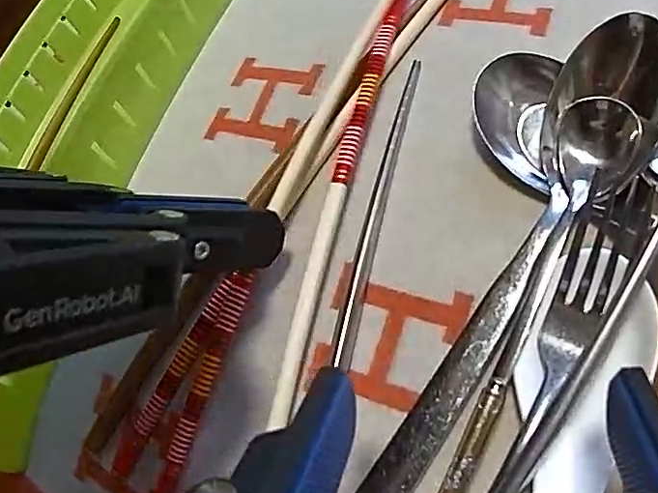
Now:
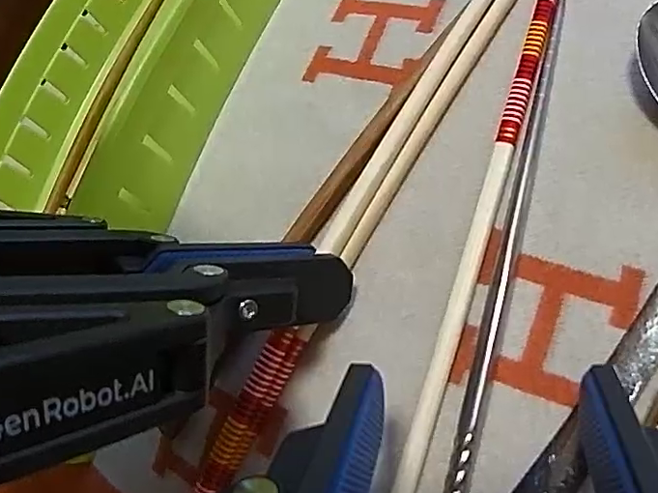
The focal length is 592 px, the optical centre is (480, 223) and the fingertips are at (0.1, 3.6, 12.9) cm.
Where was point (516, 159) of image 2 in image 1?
[370, 202]
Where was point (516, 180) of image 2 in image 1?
[367, 219]
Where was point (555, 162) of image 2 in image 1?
[403, 204]
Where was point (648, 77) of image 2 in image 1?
[482, 126]
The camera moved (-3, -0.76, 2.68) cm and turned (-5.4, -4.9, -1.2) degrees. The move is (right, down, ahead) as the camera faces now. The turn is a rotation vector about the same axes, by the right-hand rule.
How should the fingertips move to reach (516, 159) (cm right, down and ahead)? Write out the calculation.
In image 1: (370, 202)
Lens distortion: small
Corrected for the turn = (370, 202) rotated by (5.4, 4.9, 1.2) degrees = (422, 145)
Parallax in x = 422 - 516 = -94 px
Pixels from centre = 422 - 480 = -58 px
Depth = (focal length × move right - pixels from centre × move ahead) / parallax = (592 × (-3) - (-58) × 2.68) / (-94) = (-1776 - (-155.44)) / (-94) = -1620.56 / (-94) = 17.2 cm
Right of the camera = (x - centre x) × depth / focal length = (516 - 480) × 17.2 / 592 = 1.0 cm
Down from the camera = (y - centre y) × depth / focal length = (159 - 223) × 17.2 / 592 = -1.9 cm
From the fingertips = (right, down, depth) - fingertips = (1.0, -1.9, 17.2) - (0.1, 3.6, 12.9) = (0.9, -5.5, 4.3) cm
If I closed now, would that point be between the fingertips? no
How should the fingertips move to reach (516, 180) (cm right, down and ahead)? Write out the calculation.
In image 1: (367, 219)
Lens distortion: small
Corrected for the turn = (367, 219) rotated by (5.4, 4.9, 1.2) degrees = (419, 162)
Parallax in x = 419 - 516 = -97 px
Pixels from centre = 419 - 480 = -61 px
Depth = (focal length × move right - pixels from centre × move ahead) / parallax = (592 × (-3) - (-61) × 2.68) / (-97) = (-1776 - (-163.48)) / (-97) = -1612.52 / (-97) = 16.6 cm
Right of the camera = (x - centre x) × depth / focal length = (516 - 480) × 16.6 / 592 = 1.0 cm
Down from the camera = (y - centre y) × depth / focal length = (180 - 223) × 16.6 / 592 = -1.2 cm
From the fingertips = (right, down, depth) - fingertips = (1.0, -1.2, 16.6) - (0.1, 3.6, 12.9) = (0.9, -4.8, 3.7) cm
If I closed now, would that point be between the fingertips? no
